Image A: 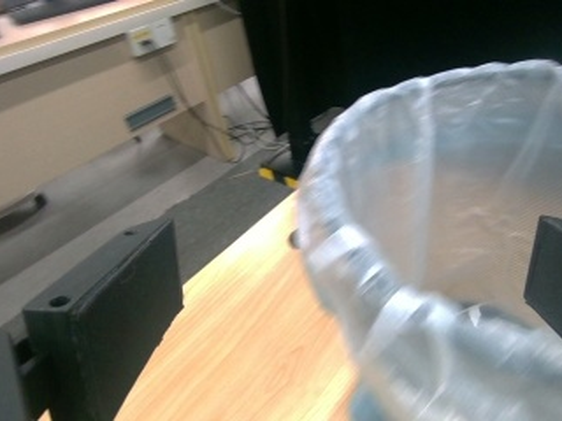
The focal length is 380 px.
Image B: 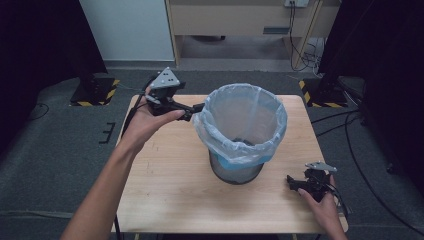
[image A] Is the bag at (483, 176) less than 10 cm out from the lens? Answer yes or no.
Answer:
no
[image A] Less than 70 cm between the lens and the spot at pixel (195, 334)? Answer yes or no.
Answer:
yes
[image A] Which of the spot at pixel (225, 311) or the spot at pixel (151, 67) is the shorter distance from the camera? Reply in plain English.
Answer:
The spot at pixel (225, 311) is nearer.
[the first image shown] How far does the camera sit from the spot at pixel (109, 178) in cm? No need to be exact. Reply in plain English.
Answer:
The camera is 193 cm from the spot at pixel (109, 178).
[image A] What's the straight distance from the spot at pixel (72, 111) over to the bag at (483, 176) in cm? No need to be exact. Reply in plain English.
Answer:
Approximately 137 cm.
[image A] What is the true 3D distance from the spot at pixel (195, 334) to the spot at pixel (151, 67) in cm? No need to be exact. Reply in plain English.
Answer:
~125 cm
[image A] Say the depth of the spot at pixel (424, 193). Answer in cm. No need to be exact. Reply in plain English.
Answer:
I'd say 31 cm.
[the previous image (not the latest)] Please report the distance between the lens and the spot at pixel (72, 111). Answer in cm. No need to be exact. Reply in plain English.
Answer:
Depth: 133 cm.
